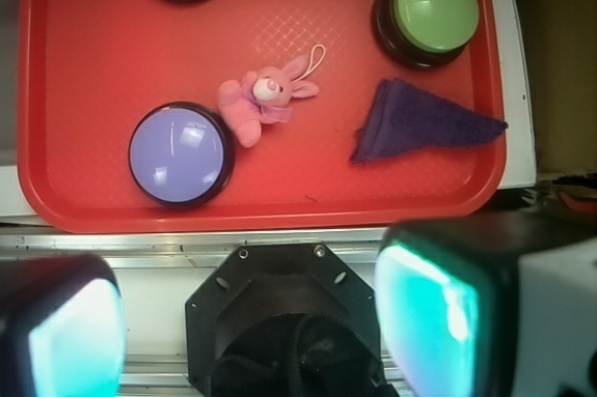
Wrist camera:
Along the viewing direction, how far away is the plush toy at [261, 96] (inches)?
From the viewpoint of this photo, the plush toy at [261, 96] is 10.5 inches away.
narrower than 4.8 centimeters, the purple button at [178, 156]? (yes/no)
no
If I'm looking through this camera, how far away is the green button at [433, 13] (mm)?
In camera coordinates, the green button at [433, 13] has a depth of 269 millimeters.
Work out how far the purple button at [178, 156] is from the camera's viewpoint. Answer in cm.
Measured from the camera, the purple button at [178, 156] is 27.1 centimeters away.
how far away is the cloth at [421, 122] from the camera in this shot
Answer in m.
From where the picture was taken, the cloth at [421, 122] is about 0.281 meters away.
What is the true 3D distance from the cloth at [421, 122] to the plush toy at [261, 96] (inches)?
A string stretched from the cloth at [421, 122] to the plush toy at [261, 96] would measure 5.3 inches.
